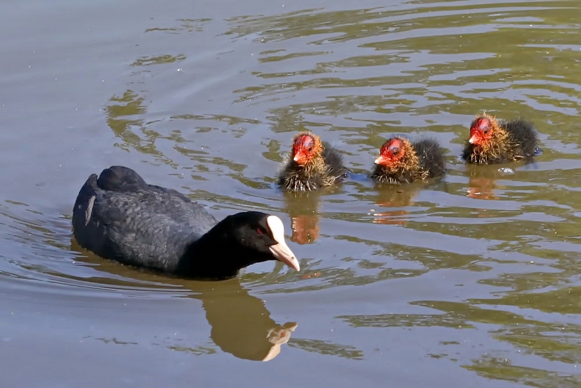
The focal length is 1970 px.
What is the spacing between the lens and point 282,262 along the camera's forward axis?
37.6ft

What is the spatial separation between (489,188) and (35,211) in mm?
3425

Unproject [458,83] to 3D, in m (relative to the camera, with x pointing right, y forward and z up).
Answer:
(1.58, 18.48, 1.03)

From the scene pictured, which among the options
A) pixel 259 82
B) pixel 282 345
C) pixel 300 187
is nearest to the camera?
pixel 282 345

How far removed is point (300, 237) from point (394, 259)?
1266mm

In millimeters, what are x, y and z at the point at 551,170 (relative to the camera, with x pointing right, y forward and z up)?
(1984, 14992, 175)

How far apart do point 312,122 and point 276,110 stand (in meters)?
0.49

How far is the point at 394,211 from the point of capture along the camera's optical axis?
545 inches

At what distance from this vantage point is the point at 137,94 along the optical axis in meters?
18.1

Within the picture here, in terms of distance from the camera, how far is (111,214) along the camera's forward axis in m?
12.5

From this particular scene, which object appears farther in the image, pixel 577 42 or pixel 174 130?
pixel 577 42

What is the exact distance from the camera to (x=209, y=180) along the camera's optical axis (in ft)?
48.7

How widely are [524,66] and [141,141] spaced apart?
4752 millimetres

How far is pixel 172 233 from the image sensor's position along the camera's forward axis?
12156 mm

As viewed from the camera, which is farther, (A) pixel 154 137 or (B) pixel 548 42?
(B) pixel 548 42

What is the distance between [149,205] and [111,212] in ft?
0.83

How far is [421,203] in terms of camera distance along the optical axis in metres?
14.2

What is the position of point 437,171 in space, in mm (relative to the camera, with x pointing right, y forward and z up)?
(1140, 15312, 174)

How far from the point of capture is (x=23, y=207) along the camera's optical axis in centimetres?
1388

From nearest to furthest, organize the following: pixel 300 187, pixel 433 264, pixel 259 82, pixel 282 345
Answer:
1. pixel 282 345
2. pixel 433 264
3. pixel 300 187
4. pixel 259 82

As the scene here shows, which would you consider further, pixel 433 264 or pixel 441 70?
pixel 441 70

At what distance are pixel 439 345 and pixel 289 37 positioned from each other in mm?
11599

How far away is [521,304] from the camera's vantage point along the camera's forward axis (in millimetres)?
10297
